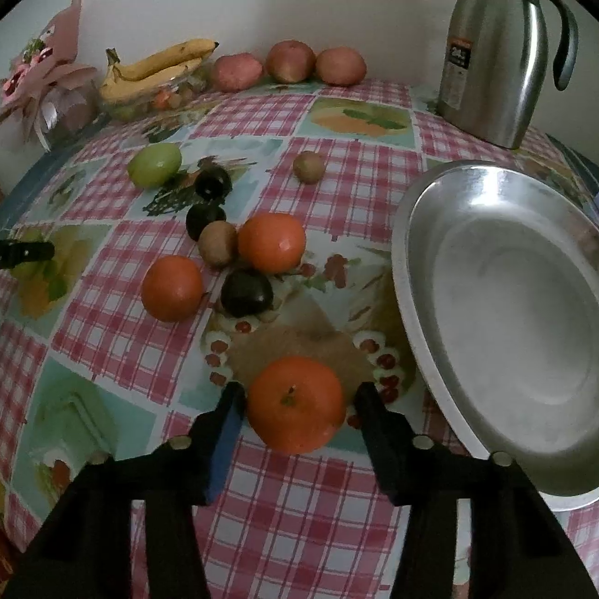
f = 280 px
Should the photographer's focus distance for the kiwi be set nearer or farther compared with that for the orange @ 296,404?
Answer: farther
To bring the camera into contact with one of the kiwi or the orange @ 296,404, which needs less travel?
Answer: the orange
